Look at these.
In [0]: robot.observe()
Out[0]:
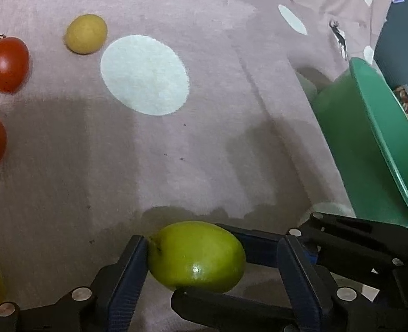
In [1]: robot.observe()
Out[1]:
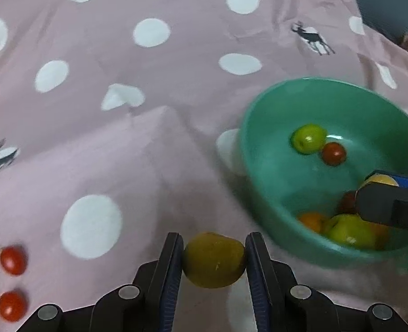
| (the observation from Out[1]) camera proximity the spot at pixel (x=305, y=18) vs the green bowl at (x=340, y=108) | The green bowl at (x=340, y=108) |
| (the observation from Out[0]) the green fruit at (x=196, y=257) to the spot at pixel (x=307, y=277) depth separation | 2.1 centimetres |
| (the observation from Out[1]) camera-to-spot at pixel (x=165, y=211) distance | 26.0 centimetres |
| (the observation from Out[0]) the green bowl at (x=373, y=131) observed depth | 18.3 centimetres |
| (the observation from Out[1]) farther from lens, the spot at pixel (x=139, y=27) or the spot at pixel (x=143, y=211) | The spot at pixel (x=139, y=27) |
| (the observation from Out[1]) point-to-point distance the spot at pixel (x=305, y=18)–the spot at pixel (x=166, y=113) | 40.7 centimetres |
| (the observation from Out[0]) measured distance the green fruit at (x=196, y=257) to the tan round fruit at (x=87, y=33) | 14.2 centimetres |
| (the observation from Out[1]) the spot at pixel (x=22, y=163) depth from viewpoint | 27.4 centimetres |
